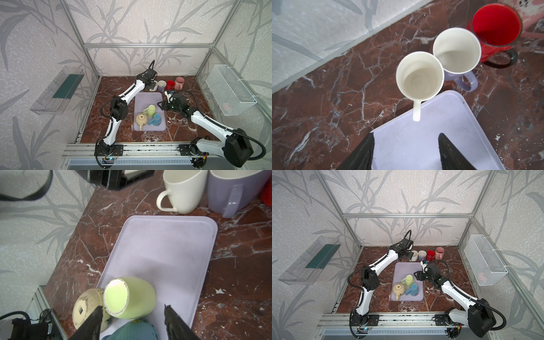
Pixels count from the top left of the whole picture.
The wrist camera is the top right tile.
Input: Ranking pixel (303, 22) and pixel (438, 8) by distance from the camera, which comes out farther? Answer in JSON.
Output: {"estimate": "pixel (438, 8)"}
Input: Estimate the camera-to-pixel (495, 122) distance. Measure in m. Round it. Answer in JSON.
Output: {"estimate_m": 0.23}
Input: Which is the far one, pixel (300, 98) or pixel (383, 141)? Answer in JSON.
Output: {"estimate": "pixel (300, 98)"}
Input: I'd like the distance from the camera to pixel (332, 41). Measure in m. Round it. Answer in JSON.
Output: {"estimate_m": 0.30}
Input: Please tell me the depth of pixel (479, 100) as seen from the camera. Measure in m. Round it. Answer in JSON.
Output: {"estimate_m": 0.24}
